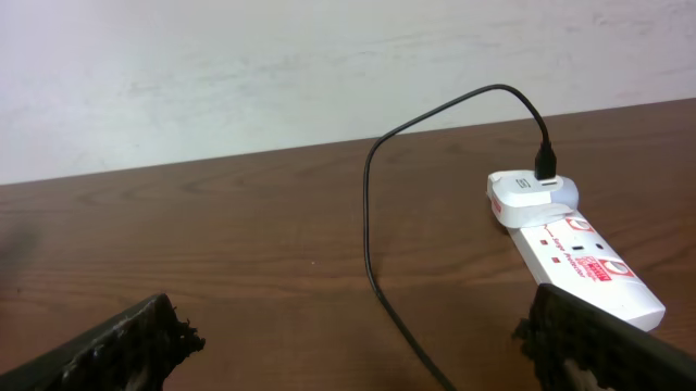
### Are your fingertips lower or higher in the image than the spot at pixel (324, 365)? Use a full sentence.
In the image, the fingertips appear higher than the spot at pixel (324, 365).

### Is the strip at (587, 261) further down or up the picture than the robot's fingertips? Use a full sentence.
In the picture, the strip at (587, 261) appears further up.

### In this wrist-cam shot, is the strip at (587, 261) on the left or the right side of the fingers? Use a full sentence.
The strip at (587, 261) lies to the gripper's right.

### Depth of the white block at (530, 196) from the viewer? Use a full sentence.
Looking through the camera, the white block at (530, 196) is about 31.7 centimetres away.

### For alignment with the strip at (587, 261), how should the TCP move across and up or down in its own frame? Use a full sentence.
The sideways and vertical offset from the gripper's axis to the strip at (587, 261) is 19.6 centimetres to the right and 9.6 centimetres down.

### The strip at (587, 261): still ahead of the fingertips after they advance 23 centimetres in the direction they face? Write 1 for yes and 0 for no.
0

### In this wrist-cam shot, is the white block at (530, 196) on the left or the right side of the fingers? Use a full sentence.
Compared with the jaws, the white block at (530, 196) is off to the right.

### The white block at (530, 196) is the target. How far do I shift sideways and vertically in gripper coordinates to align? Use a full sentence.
To center the white block at (530, 196) on the tool axis, the gripper moves 16.5 centimetres to the right and 6.2 centimetres down.

